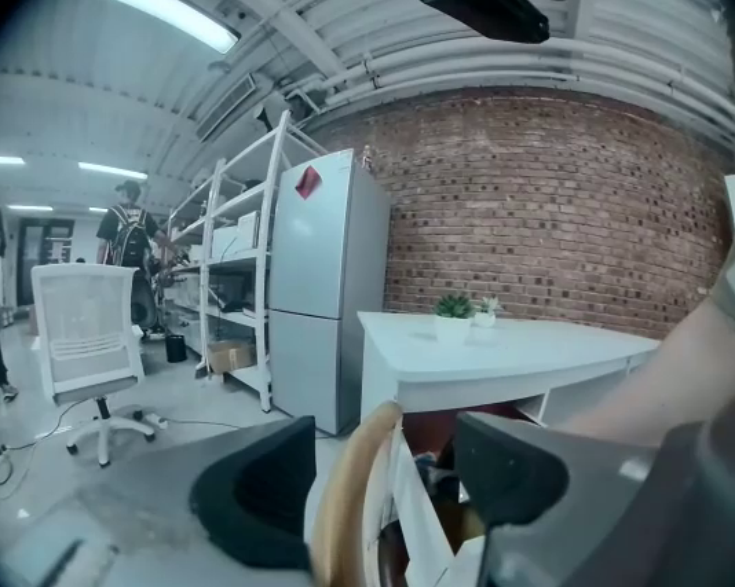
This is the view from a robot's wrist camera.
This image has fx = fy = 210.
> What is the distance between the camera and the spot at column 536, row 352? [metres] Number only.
0.277
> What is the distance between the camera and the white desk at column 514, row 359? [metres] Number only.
0.242
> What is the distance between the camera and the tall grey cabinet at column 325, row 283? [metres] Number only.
0.936
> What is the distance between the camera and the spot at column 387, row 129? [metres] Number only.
1.414
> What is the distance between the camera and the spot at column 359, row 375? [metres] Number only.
1.091
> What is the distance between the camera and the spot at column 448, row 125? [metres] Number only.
1.195
